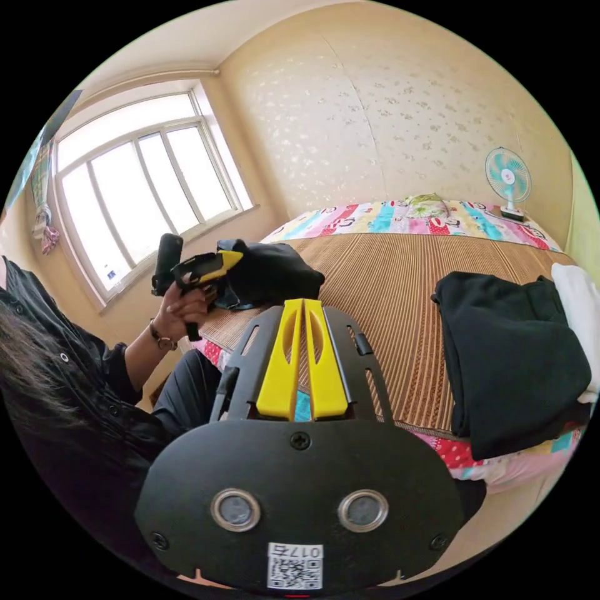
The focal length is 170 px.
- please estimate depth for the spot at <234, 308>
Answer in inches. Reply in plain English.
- Maybe 24.4in.
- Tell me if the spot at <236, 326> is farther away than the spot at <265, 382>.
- yes
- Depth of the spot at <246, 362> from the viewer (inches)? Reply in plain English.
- 2.9in from the camera.
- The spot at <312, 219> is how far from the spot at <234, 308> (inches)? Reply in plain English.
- Roughly 42.7in in a straight line.
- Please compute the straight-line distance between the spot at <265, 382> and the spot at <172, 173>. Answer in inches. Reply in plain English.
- The distance is about 79.3in.
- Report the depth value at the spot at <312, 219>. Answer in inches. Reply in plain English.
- Roughly 53.0in from the viewpoint.
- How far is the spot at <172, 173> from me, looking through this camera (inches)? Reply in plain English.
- 43.1in or so.
